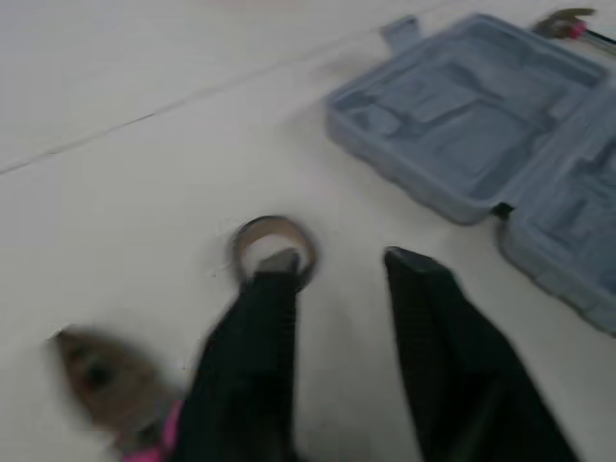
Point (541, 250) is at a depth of 0.177 m.
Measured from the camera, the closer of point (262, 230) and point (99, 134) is point (262, 230).
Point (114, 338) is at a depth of 0.150 m.
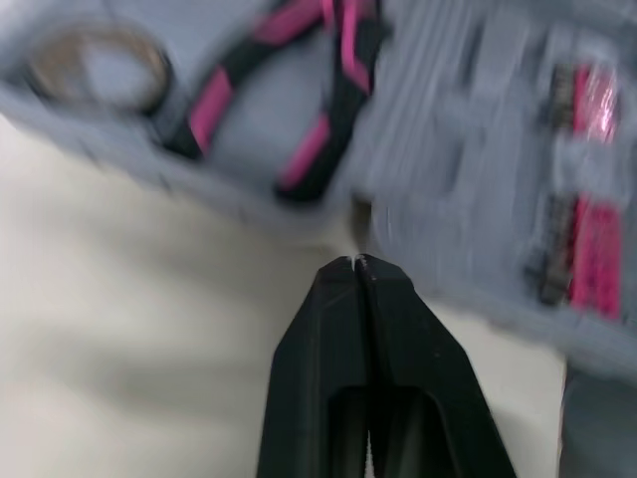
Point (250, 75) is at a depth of 0.145 m.
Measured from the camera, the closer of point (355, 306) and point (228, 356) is point (355, 306).
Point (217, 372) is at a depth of 0.106 m.
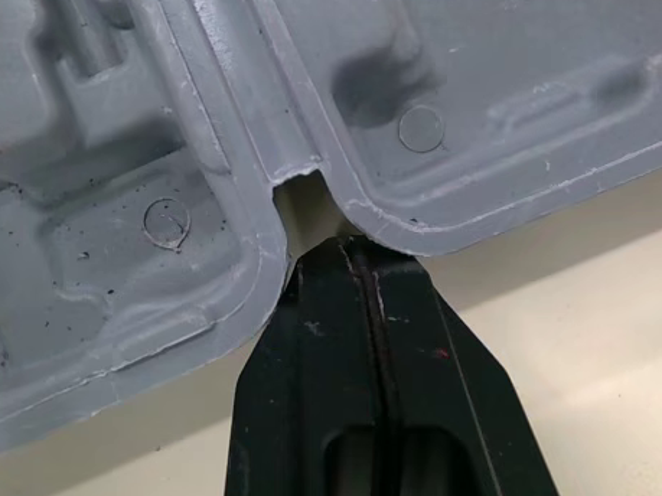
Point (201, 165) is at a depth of 0.081 m.
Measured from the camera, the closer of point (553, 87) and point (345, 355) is point (345, 355).
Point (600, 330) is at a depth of 0.104 m.
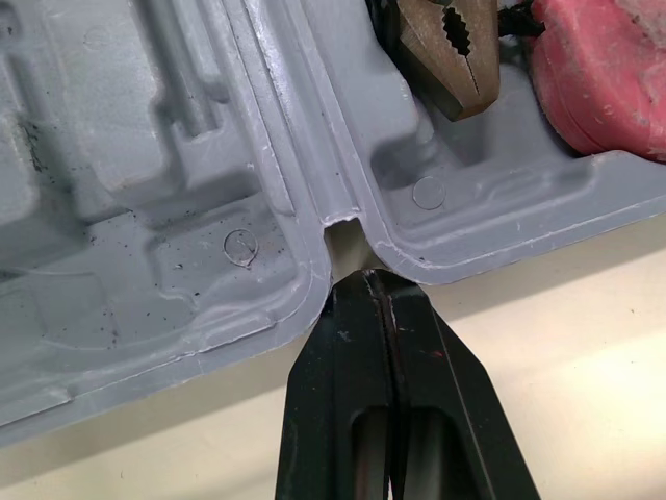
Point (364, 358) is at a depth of 0.065 m.
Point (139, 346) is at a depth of 0.091 m.
